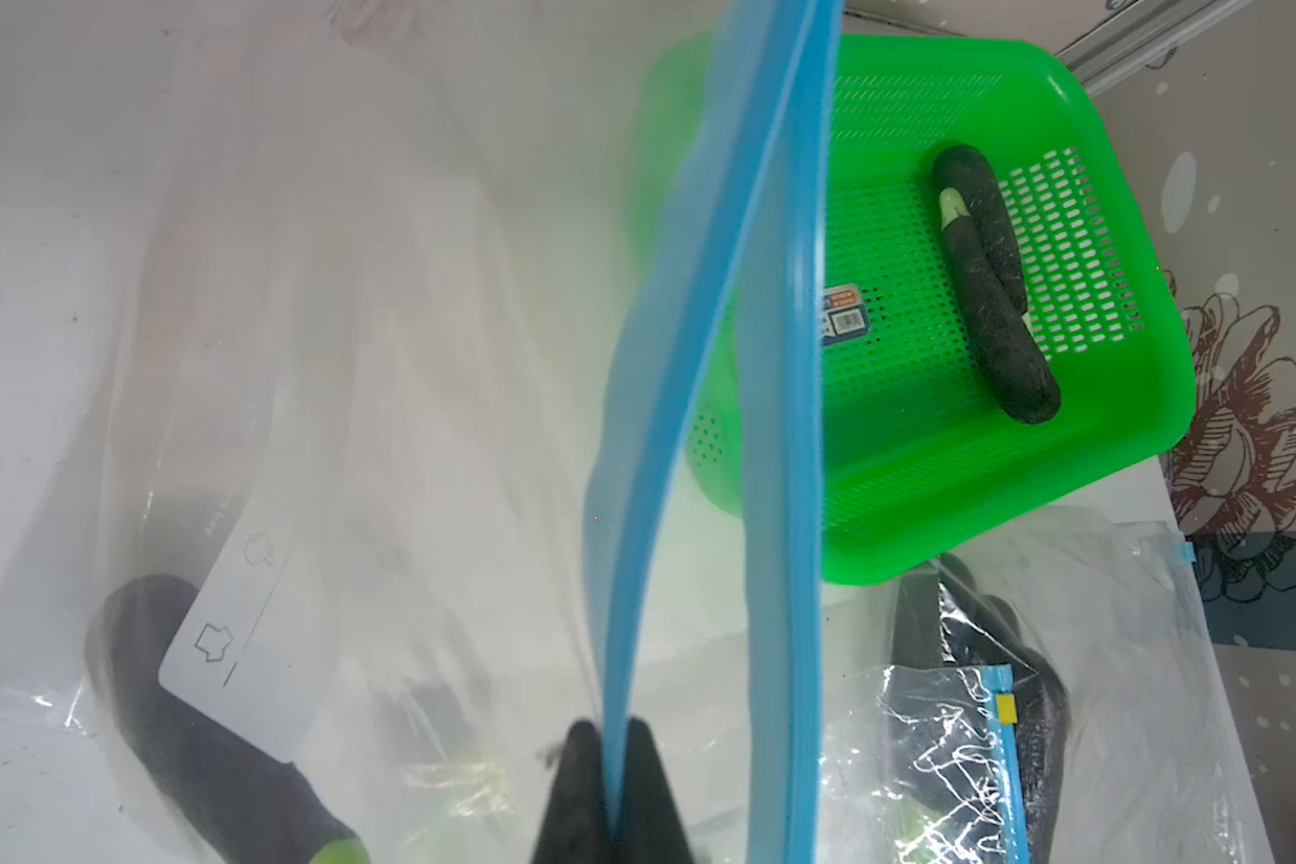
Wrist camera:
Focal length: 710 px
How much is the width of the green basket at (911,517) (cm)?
Around 20.3 centimetres.
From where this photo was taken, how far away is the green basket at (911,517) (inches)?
Around 14.2 inches.
